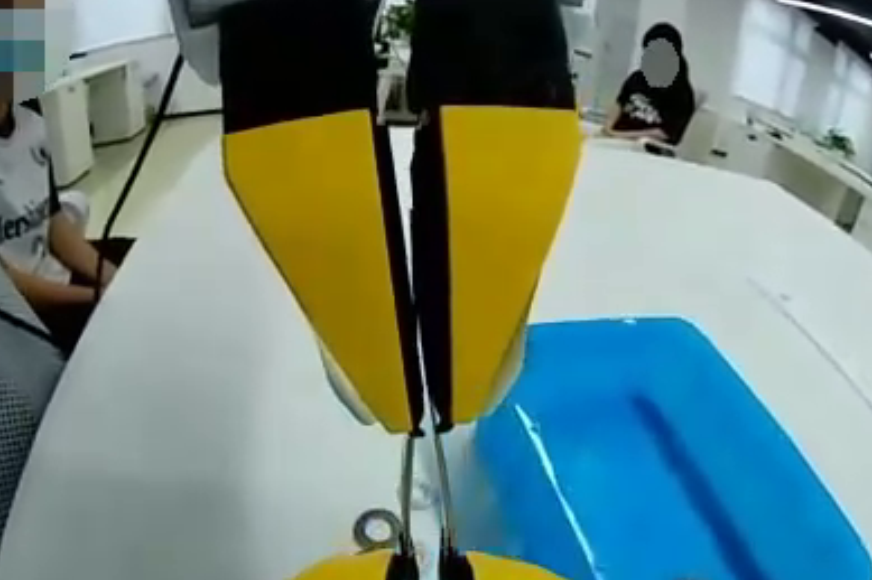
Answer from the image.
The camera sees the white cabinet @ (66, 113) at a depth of 84 in.
